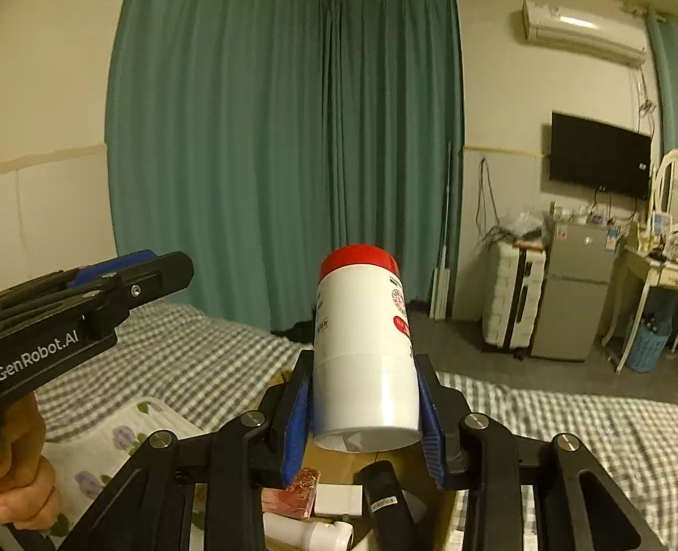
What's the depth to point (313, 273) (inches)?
84 in
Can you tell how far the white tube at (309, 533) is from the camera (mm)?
235 mm
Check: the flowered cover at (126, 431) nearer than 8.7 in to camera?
no
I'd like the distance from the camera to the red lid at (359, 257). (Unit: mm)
119 mm
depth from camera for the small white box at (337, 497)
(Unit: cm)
28 cm
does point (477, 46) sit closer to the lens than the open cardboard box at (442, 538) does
no
